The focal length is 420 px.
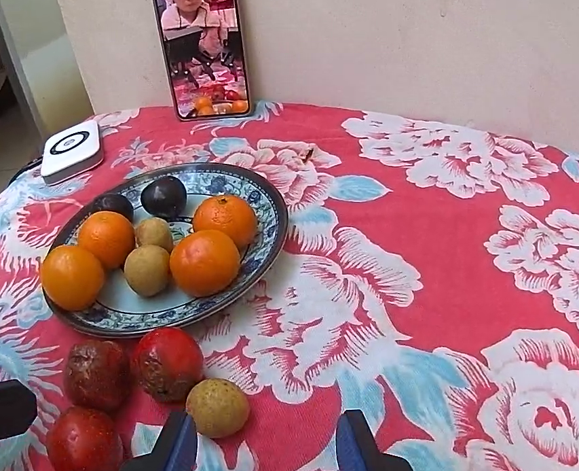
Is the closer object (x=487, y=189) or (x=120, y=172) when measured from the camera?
(x=487, y=189)

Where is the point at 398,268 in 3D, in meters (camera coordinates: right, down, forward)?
(0.058, 0.016, 0.216)

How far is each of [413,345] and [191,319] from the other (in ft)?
0.331

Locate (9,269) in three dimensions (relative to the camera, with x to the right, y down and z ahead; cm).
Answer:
(-19.8, 1.6, 24.9)

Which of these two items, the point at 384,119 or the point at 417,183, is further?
the point at 384,119

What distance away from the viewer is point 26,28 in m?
1.142

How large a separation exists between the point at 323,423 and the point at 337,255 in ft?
0.322

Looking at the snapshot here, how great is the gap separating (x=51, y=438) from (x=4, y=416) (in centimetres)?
3.5

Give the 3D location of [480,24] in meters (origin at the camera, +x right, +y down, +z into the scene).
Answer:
(0.151, -0.176, 0.281)

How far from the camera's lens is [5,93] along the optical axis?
2.399 meters

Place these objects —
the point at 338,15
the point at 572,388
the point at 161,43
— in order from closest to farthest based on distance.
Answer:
the point at 572,388
the point at 338,15
the point at 161,43

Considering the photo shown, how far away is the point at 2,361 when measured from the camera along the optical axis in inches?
7.31

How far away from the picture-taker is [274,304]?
0.204 meters

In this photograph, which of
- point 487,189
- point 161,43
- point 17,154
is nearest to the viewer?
point 487,189

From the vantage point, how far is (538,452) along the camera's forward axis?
13.0 cm

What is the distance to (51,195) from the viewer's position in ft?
1.045

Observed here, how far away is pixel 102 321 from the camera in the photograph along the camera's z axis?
194mm

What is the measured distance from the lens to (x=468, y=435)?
0.142 m

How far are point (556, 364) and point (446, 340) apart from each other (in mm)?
58

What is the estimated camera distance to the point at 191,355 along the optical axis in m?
0.155

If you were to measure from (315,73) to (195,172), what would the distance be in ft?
0.494

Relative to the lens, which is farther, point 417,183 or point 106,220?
point 417,183

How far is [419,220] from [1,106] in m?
3.167
